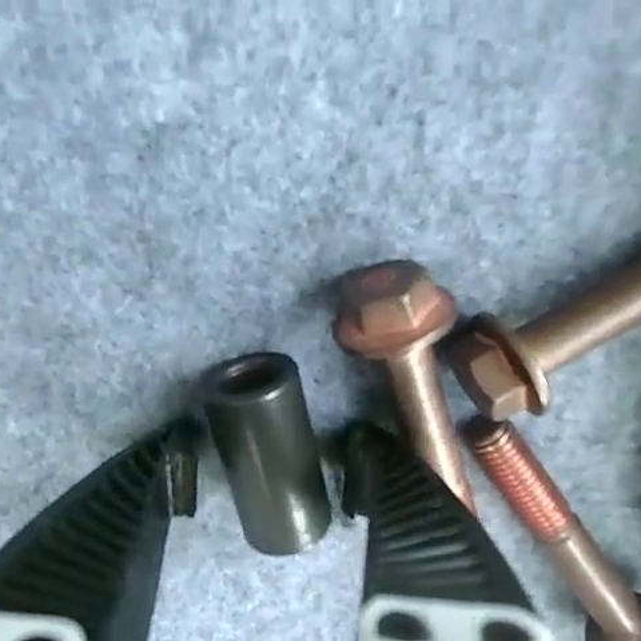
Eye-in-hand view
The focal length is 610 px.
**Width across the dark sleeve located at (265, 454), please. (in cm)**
About 1.9cm.

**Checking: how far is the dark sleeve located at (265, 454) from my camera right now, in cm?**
I'd say 11.9cm.

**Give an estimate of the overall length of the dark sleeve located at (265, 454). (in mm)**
It measures roughly 42mm.

